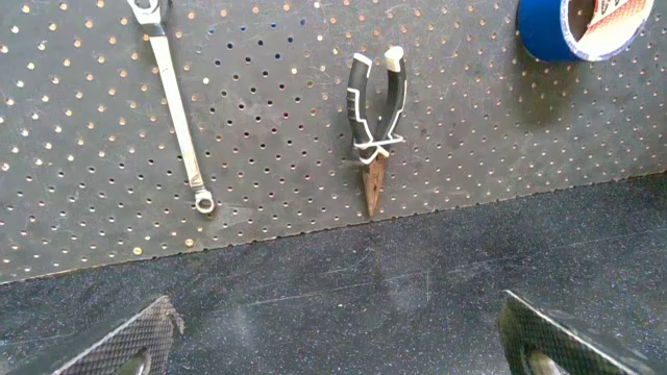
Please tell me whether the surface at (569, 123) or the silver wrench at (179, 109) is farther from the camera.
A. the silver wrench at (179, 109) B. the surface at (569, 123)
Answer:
B. the surface at (569, 123)
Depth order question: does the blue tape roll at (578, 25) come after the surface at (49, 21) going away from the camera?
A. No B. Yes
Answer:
B. Yes
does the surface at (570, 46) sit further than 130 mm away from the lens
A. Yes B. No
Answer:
A. Yes
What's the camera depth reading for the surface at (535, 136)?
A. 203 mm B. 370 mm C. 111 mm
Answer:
B. 370 mm
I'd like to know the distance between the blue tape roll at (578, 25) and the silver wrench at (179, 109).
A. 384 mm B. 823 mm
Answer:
A. 384 mm
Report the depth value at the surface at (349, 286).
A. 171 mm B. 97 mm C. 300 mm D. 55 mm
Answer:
C. 300 mm
